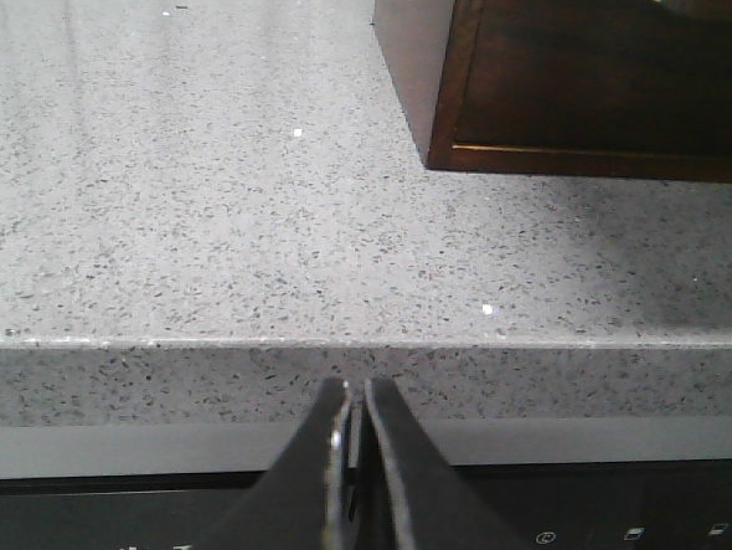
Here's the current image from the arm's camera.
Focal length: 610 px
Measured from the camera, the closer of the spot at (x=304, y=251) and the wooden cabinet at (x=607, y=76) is the spot at (x=304, y=251).
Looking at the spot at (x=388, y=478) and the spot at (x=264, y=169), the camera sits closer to the spot at (x=388, y=478).
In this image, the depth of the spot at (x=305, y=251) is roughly 228 mm.
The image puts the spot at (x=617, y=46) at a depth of 260 mm.
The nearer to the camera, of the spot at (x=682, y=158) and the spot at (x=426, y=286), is the spot at (x=426, y=286).
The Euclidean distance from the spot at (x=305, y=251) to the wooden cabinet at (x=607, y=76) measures 156 mm.
